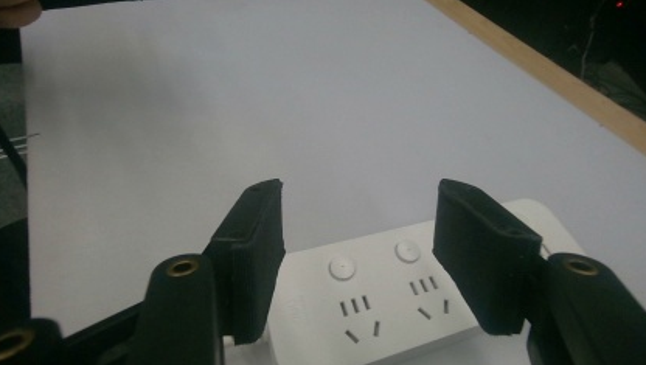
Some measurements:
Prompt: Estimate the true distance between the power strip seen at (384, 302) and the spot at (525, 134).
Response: ~25.2cm

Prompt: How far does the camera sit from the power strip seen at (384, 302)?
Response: ~18.1cm

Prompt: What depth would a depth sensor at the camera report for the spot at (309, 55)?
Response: ~38.3cm

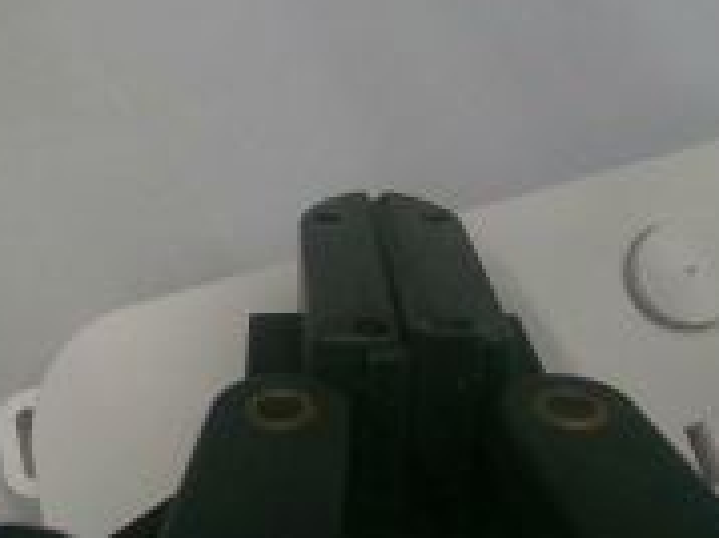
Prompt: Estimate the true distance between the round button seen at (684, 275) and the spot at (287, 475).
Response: ~7.3cm

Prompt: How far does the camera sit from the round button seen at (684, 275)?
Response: ~11.7cm

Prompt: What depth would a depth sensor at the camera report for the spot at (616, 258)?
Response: ~11.8cm

